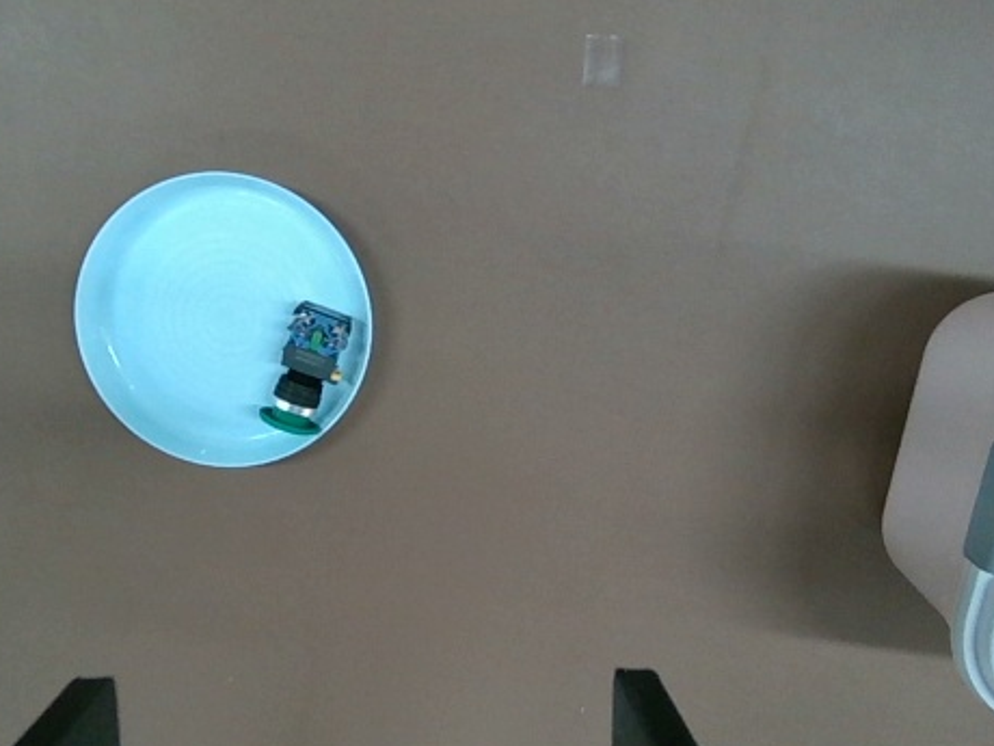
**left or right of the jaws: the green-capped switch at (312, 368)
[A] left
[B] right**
[A]

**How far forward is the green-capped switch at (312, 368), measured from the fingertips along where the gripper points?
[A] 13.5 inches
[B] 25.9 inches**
[A]

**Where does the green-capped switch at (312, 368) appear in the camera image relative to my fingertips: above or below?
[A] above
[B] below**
[A]

